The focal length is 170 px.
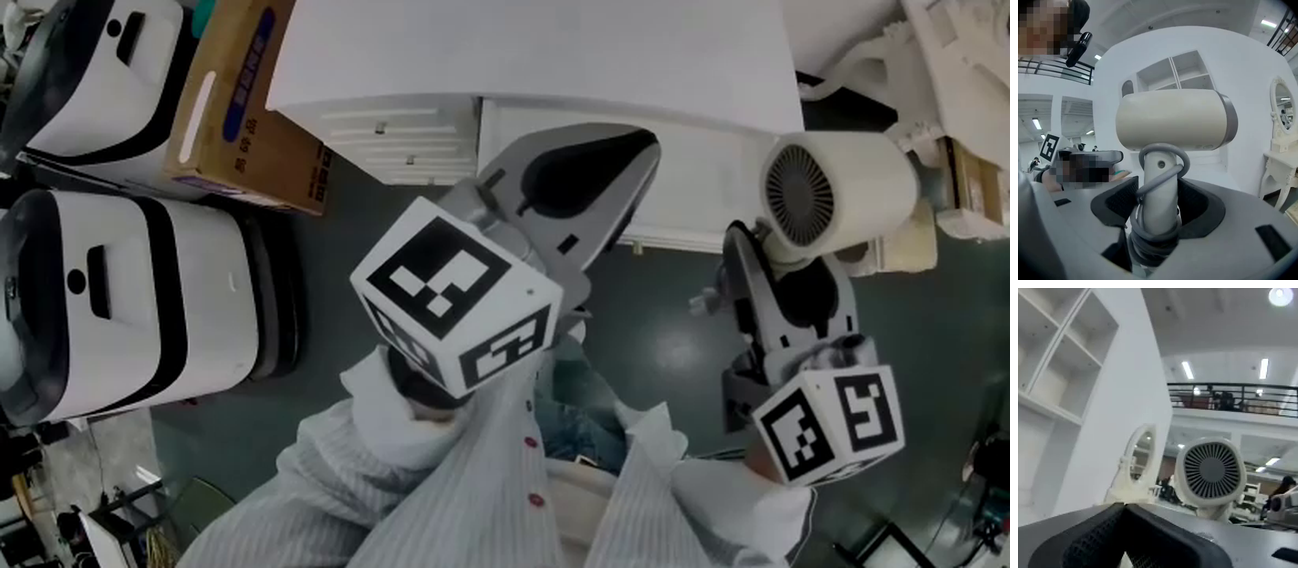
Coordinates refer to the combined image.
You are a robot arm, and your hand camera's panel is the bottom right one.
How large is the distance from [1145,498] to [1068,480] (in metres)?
1.19

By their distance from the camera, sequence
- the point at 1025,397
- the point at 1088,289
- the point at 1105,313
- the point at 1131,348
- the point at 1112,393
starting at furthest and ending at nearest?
the point at 1131,348
the point at 1112,393
the point at 1105,313
the point at 1088,289
the point at 1025,397

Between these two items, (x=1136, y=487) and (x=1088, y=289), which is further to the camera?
(x=1136, y=487)

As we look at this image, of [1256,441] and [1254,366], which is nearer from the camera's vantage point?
[1256,441]

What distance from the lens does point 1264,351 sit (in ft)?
14.18

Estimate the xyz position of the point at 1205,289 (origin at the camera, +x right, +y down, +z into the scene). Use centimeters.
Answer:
(152.6, -383.6, 396.5)

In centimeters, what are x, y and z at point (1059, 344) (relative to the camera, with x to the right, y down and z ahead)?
(-44.6, -39.6, 64.2)

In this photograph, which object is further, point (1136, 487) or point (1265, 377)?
point (1265, 377)

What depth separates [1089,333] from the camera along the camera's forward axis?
0.94 metres

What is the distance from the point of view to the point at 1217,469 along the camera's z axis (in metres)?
0.17

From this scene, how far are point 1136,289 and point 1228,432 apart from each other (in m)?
3.41

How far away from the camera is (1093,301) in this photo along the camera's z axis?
2.306 ft

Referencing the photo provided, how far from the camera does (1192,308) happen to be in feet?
15.15

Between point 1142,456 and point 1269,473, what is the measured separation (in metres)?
5.66

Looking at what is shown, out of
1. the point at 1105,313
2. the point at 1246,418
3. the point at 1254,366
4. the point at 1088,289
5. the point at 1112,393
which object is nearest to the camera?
the point at 1088,289

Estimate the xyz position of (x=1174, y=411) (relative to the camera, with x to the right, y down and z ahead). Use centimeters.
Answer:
(44.8, -44.0, 451.4)

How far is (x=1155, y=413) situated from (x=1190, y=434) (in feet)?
11.56

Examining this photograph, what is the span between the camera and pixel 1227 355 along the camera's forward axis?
4.91 metres

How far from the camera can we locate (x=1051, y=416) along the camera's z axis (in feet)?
2.44

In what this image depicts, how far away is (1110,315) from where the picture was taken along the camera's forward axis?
0.79 m

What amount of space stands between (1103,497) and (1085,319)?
4.400 ft

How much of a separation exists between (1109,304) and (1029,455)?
1210 mm

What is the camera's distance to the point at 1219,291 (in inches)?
154.93
